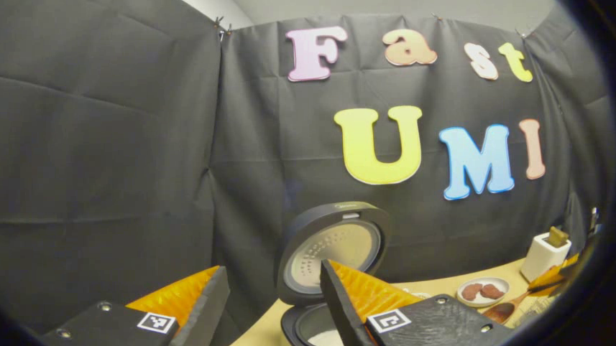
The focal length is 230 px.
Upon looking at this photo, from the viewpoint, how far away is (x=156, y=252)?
646 millimetres

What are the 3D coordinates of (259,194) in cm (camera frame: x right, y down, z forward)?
(-19.8, 10.6, 93.9)

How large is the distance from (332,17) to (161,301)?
144.3cm

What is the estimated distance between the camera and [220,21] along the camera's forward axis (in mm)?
1121

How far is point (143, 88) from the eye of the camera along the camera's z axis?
64.1 centimetres

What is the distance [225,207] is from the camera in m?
0.950

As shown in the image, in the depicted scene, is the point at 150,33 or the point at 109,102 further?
the point at 150,33

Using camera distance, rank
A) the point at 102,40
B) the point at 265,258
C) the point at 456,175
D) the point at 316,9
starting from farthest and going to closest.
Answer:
the point at 316,9
the point at 265,258
the point at 456,175
the point at 102,40

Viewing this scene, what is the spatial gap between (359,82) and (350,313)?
1019mm

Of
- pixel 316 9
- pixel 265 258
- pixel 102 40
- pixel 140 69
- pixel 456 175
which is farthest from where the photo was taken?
pixel 316 9

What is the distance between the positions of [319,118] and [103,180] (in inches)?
33.91

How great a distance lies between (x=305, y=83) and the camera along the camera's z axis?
0.980 m

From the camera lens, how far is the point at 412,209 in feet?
2.764

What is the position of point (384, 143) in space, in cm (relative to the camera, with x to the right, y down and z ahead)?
(31.1, -12.6, 88.7)

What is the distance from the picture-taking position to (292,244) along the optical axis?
0.385m

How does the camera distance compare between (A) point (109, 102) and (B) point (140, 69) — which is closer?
(A) point (109, 102)

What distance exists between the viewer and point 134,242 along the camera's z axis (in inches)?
22.51

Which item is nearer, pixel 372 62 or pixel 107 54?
pixel 107 54

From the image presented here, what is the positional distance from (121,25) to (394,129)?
122.0 centimetres

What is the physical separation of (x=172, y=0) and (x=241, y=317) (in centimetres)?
196.3

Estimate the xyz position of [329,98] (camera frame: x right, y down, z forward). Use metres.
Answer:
(0.101, -0.364, 0.950)

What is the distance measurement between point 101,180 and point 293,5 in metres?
2.975

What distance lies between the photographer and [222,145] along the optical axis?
0.983 metres
